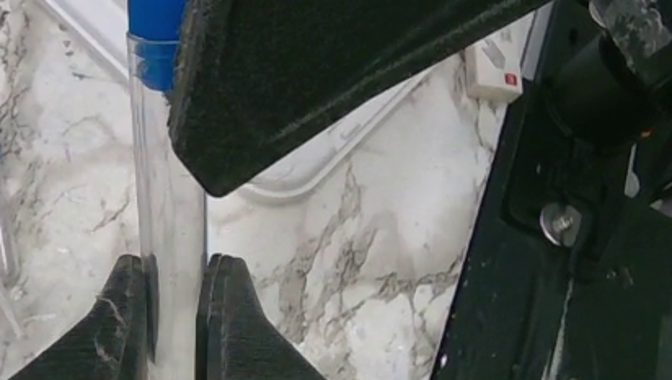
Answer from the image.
The depth gap between point (106, 369) and the farther point (100, 286) is 0.267 m.
Seen from the camera, point (501, 88) lies at a depth of 0.470 m.
Point (82, 340) appears at a camera distance of 0.093 m.
